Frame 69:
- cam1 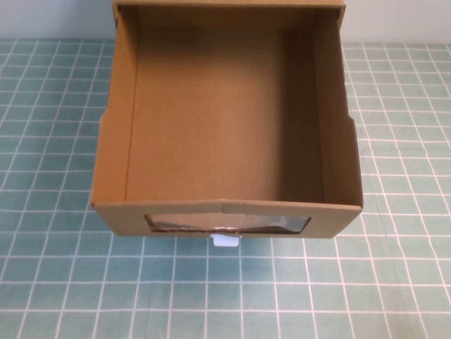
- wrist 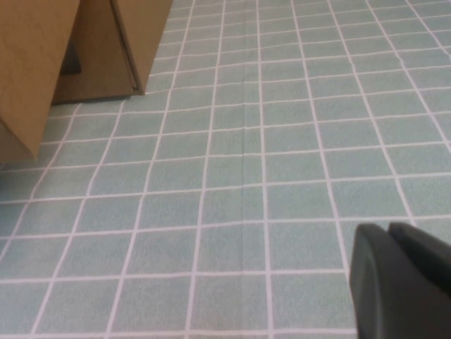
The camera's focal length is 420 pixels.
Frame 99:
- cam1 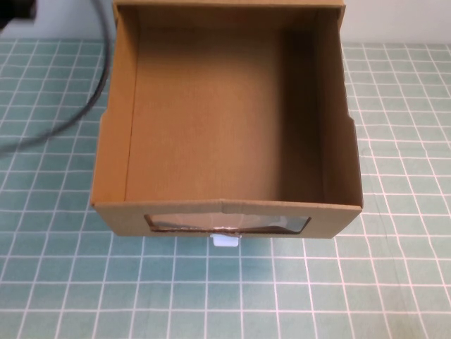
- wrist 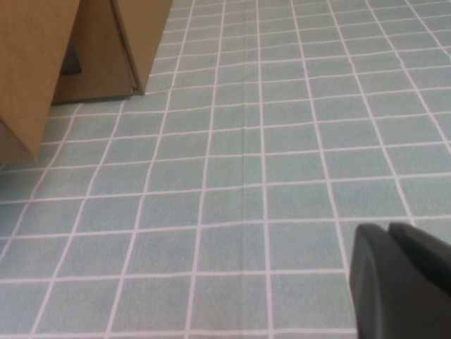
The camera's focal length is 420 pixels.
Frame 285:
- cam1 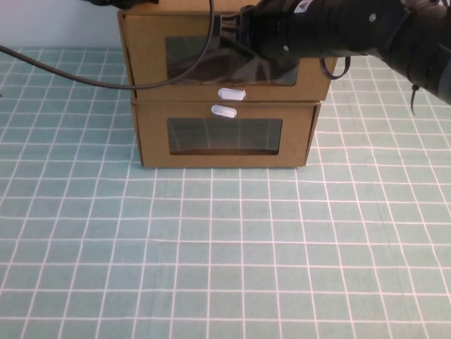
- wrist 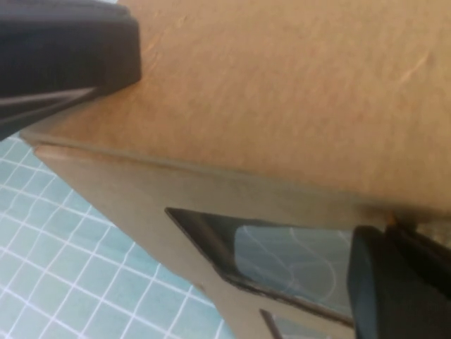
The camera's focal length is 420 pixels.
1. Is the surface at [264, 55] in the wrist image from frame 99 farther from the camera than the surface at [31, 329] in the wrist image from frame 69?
yes
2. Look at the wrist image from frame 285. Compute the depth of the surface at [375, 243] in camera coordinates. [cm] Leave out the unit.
9.7
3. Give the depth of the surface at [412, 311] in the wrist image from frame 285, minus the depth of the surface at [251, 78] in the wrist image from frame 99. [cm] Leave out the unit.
-40.0
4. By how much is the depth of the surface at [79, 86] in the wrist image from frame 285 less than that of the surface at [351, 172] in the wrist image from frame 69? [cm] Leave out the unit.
19.4
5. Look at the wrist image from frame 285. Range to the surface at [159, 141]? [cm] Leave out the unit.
13.2
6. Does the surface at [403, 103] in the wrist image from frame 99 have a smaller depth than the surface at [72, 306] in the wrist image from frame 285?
yes
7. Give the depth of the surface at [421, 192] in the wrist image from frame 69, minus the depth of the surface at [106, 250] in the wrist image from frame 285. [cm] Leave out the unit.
-21.2
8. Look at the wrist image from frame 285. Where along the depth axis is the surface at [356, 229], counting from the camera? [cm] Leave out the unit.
11.4
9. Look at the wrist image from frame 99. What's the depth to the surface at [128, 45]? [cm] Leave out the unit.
42.4
